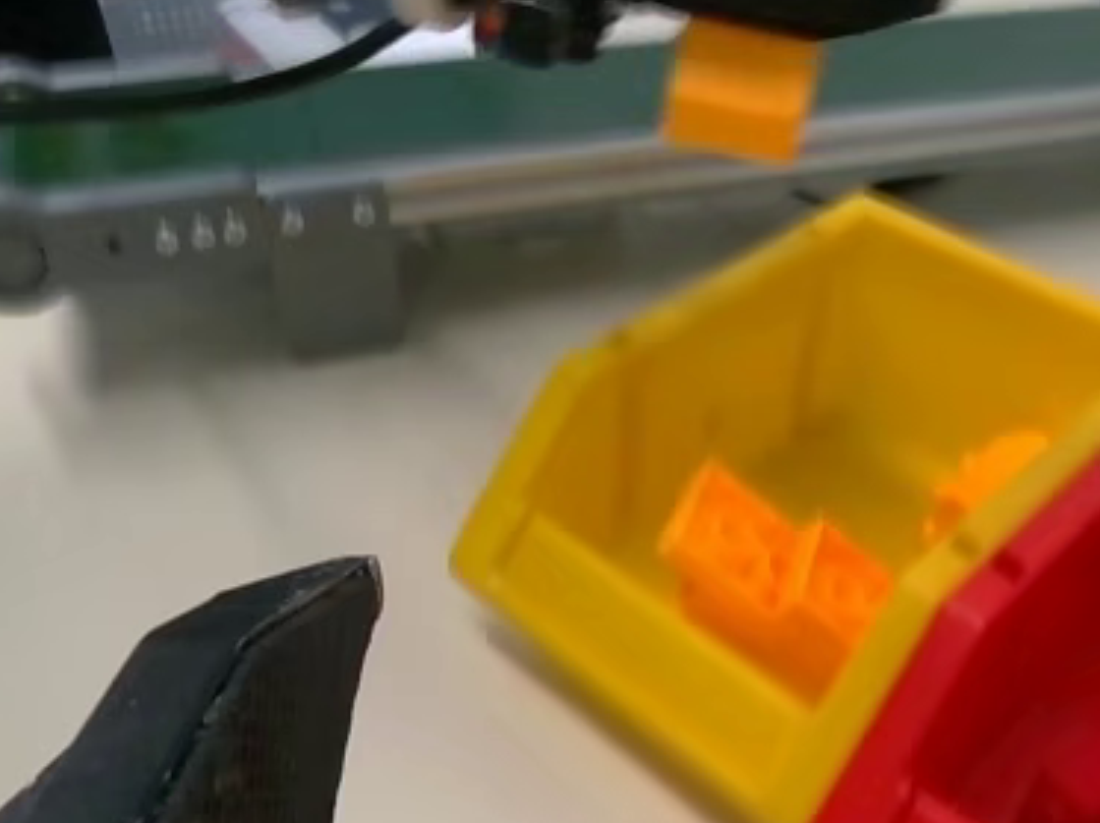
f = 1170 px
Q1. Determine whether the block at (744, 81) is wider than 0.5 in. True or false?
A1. true

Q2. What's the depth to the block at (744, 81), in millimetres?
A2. The camera is 236 mm from the block at (744, 81).

